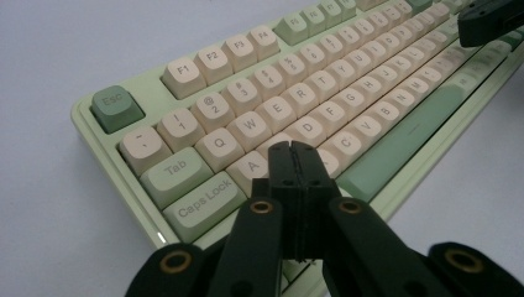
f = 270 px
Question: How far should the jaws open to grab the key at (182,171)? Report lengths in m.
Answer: 0.017 m

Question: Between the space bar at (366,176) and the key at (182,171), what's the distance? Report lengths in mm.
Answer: 87 mm

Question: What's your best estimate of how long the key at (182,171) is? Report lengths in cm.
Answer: 2.7 cm

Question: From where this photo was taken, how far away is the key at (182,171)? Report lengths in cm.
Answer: 11.7 cm

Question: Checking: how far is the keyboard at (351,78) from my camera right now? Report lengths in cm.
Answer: 17.0 cm

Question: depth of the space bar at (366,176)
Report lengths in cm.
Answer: 13.1 cm

